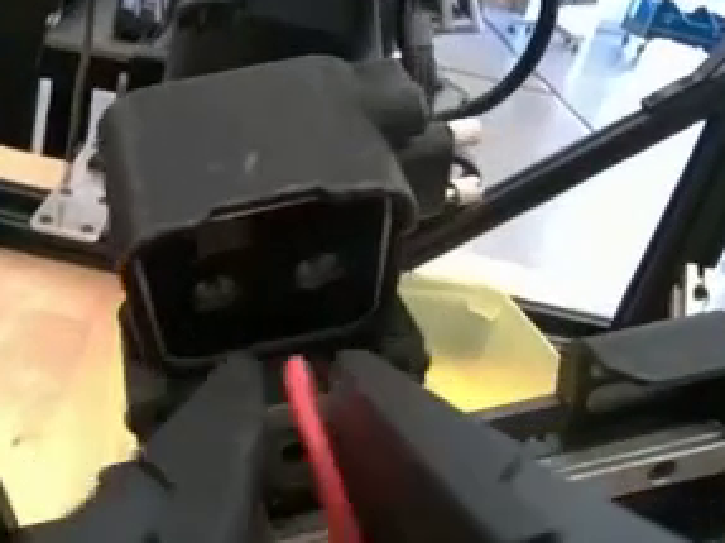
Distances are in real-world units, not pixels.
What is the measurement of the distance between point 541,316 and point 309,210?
55.2cm

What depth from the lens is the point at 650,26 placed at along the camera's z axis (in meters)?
4.779

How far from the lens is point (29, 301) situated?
0.507m

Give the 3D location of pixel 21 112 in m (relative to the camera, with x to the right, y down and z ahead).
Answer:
(-0.392, -0.183, 0.885)

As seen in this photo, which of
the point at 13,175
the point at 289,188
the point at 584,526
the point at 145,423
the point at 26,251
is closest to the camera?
the point at 584,526

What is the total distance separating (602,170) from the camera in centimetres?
55.6

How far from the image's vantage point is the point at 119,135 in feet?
0.463

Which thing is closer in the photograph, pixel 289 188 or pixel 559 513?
pixel 559 513

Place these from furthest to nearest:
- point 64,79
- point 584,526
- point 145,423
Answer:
1. point 64,79
2. point 145,423
3. point 584,526

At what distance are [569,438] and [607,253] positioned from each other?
3.099 m

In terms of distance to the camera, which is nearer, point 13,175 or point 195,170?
point 195,170

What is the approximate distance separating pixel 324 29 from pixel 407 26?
0.108 ft

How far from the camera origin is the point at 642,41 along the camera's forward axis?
188.63 inches

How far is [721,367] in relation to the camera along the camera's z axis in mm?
158

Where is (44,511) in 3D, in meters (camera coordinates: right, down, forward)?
(-0.148, 0.113, 0.366)

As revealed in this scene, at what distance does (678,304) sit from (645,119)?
0.428 feet

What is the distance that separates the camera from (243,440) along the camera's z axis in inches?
3.11

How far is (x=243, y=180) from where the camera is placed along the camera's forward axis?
134mm

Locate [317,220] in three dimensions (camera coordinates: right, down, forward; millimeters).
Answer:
(-8, -9, 141)

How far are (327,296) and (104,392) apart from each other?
332 mm

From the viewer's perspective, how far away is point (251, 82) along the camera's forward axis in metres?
0.146

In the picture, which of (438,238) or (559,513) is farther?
(438,238)

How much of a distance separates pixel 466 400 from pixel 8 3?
2.110ft
